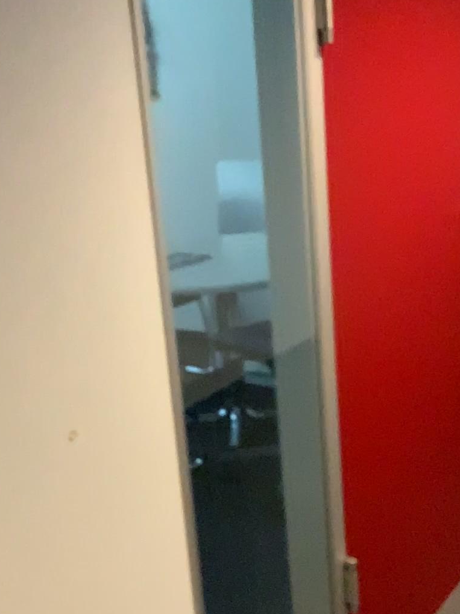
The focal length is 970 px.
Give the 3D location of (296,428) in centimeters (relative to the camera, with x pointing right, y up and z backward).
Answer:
(13, -24, -189)

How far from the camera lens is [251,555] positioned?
10.1ft

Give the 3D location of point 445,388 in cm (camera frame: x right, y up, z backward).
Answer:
(53, -20, -244)

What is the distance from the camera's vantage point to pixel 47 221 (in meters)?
1.21

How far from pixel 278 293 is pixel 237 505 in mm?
1752

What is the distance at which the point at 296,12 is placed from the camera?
1713mm

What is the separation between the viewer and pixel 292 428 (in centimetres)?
189

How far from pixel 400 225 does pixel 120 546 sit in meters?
1.06

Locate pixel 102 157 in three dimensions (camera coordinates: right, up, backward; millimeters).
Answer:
(-169, 197, -1290)

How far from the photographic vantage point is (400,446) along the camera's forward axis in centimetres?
224

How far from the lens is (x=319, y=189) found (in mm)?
1809

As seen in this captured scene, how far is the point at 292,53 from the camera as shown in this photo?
173 cm

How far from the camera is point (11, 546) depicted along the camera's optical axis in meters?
1.19

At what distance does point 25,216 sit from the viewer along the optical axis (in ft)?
3.86
